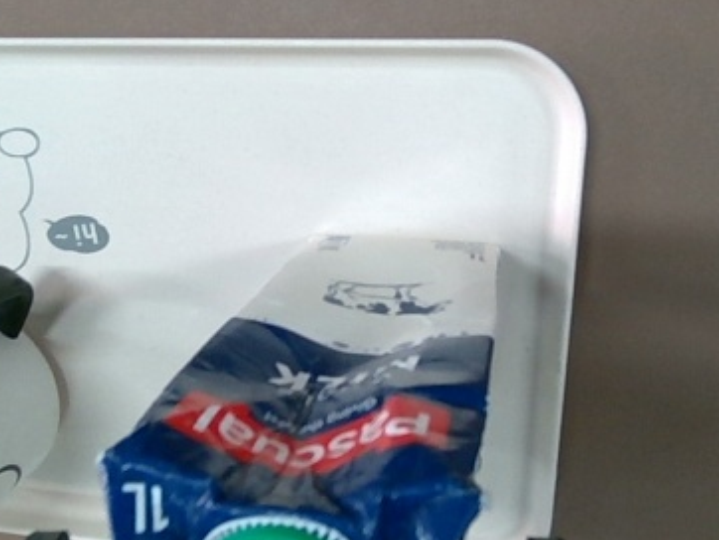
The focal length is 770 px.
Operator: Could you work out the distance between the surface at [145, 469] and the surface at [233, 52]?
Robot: about 207 millimetres
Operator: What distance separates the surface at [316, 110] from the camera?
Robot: about 295 millimetres
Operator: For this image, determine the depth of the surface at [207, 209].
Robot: about 311 millimetres
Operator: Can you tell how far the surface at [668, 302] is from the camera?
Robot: about 293 millimetres
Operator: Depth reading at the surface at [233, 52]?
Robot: about 295 millimetres
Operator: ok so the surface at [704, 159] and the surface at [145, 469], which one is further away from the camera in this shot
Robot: the surface at [704, 159]
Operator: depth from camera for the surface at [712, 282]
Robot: about 288 millimetres
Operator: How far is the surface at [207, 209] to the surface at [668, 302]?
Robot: about 184 millimetres
